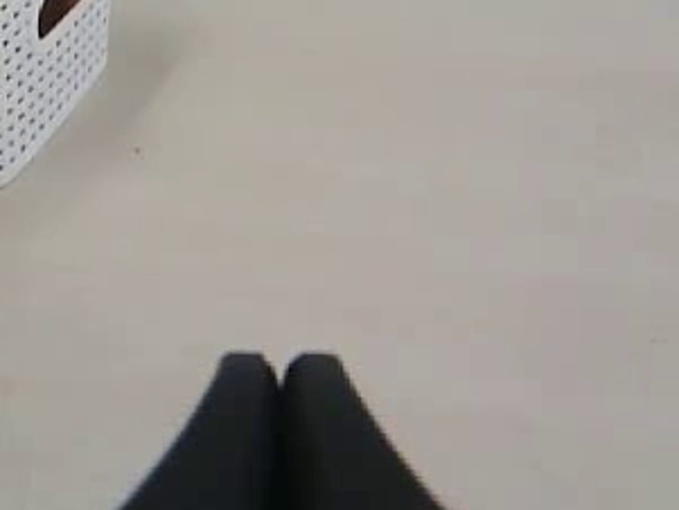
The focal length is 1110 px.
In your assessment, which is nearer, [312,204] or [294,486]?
[294,486]

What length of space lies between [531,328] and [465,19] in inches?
9.03

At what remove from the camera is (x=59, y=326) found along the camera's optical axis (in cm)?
38.5

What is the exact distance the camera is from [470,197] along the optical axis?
460 millimetres

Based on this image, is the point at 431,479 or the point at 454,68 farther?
the point at 454,68

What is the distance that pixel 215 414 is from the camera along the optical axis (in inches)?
4.11

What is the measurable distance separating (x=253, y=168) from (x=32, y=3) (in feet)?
0.38

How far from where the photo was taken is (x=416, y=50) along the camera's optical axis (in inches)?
21.68

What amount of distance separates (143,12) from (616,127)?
0.24 meters

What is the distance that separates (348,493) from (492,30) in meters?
0.51

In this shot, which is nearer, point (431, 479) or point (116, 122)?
point (431, 479)

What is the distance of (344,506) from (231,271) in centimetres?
32.8

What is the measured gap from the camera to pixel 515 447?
362mm

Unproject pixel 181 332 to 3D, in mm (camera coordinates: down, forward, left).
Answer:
(27, 387, 55)

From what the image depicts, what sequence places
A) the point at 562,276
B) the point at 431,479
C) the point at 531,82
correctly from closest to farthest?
the point at 431,479
the point at 562,276
the point at 531,82

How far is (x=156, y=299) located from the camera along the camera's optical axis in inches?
15.76

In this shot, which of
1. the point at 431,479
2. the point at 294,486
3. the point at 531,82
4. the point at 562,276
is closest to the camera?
the point at 294,486

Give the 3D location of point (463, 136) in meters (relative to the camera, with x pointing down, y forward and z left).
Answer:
(-0.052, 0.494, -0.055)

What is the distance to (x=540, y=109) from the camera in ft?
1.69

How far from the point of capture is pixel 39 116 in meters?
0.45

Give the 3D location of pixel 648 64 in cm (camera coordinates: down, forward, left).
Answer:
(-9.4, 55.2, -15.0)

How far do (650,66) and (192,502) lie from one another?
1.650 feet

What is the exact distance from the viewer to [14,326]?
384 mm
